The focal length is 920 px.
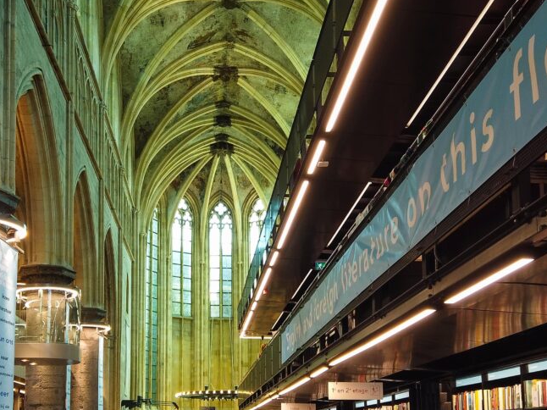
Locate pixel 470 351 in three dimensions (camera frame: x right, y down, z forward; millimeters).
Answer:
(2101, 1560, 9946)

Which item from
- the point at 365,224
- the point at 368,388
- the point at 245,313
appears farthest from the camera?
the point at 245,313

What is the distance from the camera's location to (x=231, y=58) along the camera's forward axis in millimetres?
34940

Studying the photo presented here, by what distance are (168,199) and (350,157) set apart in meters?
34.4

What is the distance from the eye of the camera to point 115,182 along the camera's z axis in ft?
96.2

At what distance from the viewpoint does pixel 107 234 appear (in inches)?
1074

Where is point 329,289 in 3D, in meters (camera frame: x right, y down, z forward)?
(0.61, 0.92, 10.10)

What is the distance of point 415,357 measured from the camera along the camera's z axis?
10.1 metres

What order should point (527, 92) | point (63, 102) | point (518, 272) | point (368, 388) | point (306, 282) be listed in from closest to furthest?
point (527, 92) → point (518, 272) → point (368, 388) → point (63, 102) → point (306, 282)

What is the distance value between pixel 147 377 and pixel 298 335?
31129mm

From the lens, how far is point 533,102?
403 centimetres

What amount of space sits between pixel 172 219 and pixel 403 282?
3790 centimetres

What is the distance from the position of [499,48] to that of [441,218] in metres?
1.26

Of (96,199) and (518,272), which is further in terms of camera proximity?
(96,199)

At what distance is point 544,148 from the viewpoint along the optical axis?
395 centimetres

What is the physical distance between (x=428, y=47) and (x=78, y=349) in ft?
27.0

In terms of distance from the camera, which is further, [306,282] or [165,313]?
[165,313]

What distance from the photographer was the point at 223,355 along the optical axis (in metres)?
47.1

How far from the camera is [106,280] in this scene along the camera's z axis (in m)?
29.1

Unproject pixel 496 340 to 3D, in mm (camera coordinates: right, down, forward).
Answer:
(2110, 1278, 8817)

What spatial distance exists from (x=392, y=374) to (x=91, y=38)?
14.3 meters

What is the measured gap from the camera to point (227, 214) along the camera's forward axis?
157 ft

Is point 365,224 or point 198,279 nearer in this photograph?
point 365,224
